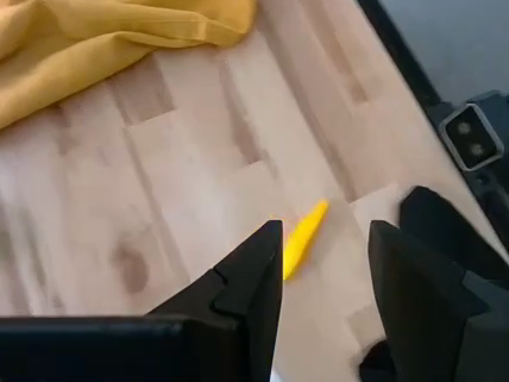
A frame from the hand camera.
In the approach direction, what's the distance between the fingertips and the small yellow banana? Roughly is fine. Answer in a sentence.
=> Projected onto the approach axis, the distance from the fingertips to the small yellow banana comes to 0.14 m.
